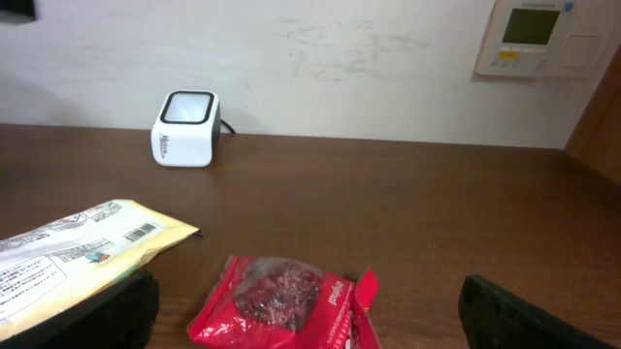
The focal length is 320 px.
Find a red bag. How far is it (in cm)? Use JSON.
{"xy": [278, 304], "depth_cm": 24.7}
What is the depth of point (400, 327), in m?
0.273
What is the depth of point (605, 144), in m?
0.561
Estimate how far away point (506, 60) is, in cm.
54.4
